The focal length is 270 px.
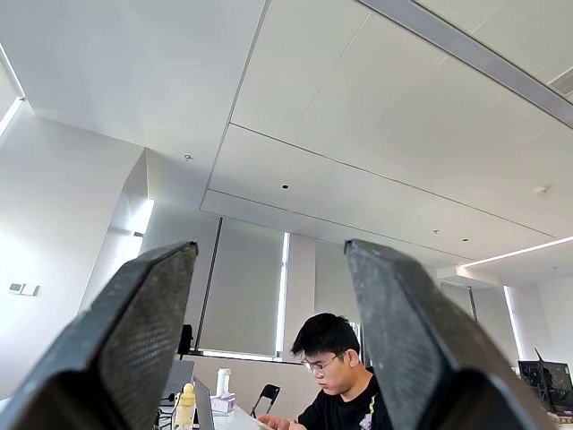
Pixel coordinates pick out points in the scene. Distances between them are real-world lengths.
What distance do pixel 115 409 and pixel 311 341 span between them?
0.929 meters

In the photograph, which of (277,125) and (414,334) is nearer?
(414,334)

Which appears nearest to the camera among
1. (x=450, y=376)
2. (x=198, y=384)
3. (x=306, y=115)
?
(x=450, y=376)

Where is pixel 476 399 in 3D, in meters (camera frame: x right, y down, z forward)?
(0.037, 0.032, 0.051)

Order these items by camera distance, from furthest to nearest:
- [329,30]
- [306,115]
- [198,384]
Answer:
[306,115], [329,30], [198,384]

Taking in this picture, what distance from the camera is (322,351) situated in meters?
0.904

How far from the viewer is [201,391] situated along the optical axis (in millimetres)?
783

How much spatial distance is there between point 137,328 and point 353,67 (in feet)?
5.995

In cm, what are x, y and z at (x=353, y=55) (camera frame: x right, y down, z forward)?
(41.3, -96.2, 149.2)

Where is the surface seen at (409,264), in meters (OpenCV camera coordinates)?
(0.035, 0.009, 0.072)

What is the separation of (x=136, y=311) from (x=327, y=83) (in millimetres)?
1858

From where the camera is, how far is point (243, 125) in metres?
2.003

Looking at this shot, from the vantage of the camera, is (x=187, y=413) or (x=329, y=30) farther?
(x=329, y=30)

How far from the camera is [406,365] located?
0.065m

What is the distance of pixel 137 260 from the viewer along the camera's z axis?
7.3 cm

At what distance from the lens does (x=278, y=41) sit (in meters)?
1.453

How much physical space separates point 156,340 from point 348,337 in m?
0.952

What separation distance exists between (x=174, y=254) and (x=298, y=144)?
216.6 centimetres

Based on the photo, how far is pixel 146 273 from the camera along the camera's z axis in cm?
6.9

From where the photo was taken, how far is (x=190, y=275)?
0.311ft

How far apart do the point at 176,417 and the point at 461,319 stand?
3.645 feet

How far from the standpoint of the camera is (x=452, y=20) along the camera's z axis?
136.0 cm

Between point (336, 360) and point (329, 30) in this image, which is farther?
point (329, 30)
